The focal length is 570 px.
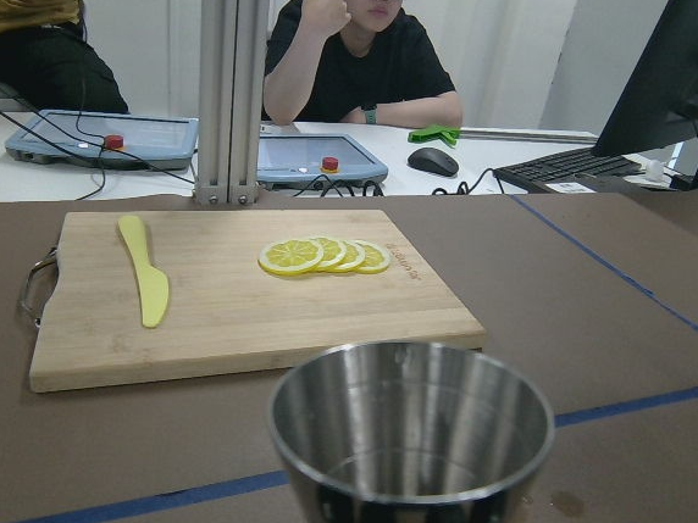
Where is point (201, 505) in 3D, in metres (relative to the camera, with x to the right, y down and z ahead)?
(-0.079, 0.132, 0.305)

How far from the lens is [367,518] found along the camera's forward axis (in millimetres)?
141

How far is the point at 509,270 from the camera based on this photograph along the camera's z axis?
0.601 m

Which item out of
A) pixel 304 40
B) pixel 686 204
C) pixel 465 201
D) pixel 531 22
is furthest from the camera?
pixel 531 22

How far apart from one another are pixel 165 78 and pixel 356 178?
1666 mm

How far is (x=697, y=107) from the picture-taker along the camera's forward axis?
1.045 meters

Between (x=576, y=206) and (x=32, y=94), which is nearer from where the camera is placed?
(x=576, y=206)

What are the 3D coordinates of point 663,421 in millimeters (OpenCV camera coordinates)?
(232, 118, 419)

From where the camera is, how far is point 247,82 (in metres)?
0.574

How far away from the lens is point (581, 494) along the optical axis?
0.347m

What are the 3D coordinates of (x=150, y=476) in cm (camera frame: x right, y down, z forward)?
(-11.1, 12.0, 31.7)

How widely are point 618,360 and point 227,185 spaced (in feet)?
1.380

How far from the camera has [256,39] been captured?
559 millimetres

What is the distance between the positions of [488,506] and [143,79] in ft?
8.140

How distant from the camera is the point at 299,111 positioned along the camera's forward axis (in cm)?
134.0

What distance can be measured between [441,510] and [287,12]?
144.2 cm

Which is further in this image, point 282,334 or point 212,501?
point 282,334

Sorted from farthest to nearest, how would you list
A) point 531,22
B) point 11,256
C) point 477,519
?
1. point 531,22
2. point 11,256
3. point 477,519

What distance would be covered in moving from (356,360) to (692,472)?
0.307 meters

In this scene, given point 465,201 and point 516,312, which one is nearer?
point 516,312

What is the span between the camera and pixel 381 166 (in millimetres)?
1060

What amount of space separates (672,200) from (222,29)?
2.392 ft

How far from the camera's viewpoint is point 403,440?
7.79 inches
